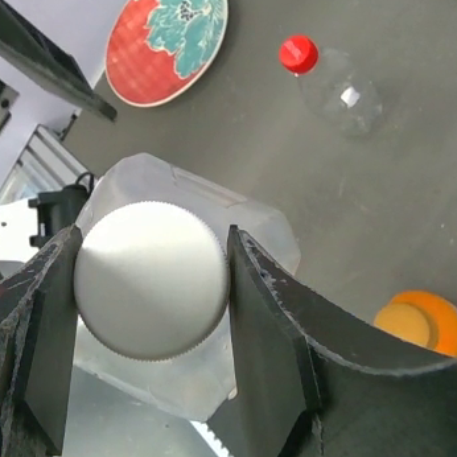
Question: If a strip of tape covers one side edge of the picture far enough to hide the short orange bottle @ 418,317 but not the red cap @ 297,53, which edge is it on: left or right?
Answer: Right.

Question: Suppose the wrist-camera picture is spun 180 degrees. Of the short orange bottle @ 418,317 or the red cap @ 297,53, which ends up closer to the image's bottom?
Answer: The red cap.

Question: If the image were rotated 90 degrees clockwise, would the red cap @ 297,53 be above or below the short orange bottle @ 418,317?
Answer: Above.

